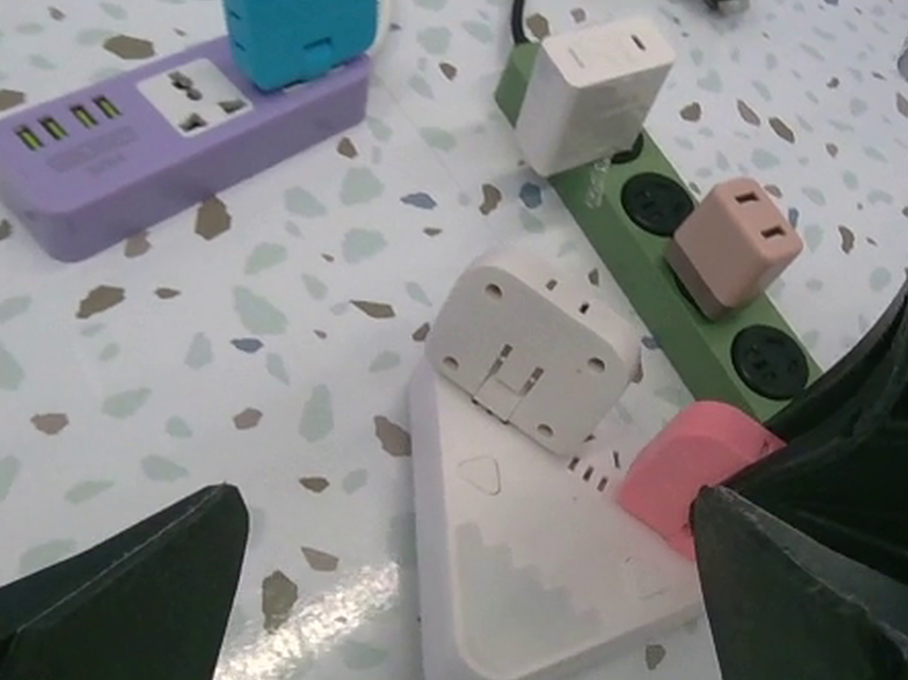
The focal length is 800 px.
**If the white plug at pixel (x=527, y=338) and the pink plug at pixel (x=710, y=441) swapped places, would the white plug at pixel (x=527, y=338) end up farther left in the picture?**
no

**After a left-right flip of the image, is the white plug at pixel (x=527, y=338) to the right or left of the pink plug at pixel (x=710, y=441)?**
right

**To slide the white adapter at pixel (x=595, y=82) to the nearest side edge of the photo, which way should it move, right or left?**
right

